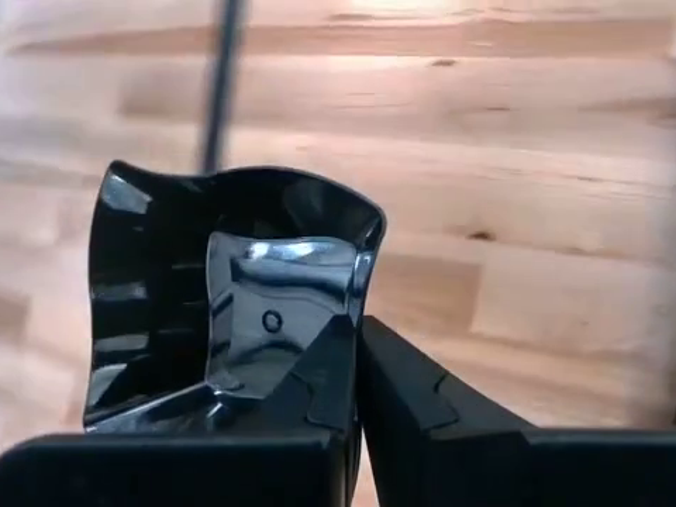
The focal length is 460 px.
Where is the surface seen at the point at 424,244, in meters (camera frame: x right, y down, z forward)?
(0.044, -0.005, 0.237)

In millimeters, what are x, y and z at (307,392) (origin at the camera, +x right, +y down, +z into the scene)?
(-5, 21, 68)

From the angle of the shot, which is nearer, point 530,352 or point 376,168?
point 530,352

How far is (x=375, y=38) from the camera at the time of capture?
24.3 cm

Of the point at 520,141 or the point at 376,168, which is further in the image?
the point at 376,168

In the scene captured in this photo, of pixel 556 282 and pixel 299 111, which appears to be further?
pixel 299 111

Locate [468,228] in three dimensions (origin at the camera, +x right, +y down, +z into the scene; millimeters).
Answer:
(64, -12, 230)

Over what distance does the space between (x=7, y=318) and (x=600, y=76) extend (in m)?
0.410

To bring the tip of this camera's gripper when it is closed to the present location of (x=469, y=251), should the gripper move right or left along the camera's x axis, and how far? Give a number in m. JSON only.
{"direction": "right", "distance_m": 0.060}

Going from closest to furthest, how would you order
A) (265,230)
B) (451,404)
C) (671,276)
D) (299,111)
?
(451,404) < (265,230) < (671,276) < (299,111)

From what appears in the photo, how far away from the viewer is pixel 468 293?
230 millimetres

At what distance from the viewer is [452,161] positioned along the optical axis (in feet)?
0.761

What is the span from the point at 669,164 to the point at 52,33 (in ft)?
1.268

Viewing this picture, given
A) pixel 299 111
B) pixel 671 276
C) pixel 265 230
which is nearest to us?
pixel 265 230

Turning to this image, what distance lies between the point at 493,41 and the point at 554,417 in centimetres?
18.2

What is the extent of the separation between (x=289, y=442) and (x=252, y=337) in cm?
8.8

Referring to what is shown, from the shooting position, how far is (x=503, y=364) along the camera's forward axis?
0.225m

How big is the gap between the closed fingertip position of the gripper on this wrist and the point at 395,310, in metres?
0.135

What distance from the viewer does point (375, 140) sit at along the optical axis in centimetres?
24.4

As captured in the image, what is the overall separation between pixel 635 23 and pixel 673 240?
0.097 metres

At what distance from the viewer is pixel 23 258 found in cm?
32.6

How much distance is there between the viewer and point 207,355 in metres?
0.123

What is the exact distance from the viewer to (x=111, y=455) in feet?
0.111

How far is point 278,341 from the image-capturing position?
0.390 feet

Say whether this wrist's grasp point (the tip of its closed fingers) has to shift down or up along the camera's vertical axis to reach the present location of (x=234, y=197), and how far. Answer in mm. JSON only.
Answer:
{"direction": "up", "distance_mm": 33}

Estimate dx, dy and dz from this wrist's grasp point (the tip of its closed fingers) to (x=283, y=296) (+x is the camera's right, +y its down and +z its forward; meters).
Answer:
(-0.019, -0.008, 0.008)

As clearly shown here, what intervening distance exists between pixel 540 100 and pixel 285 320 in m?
0.174
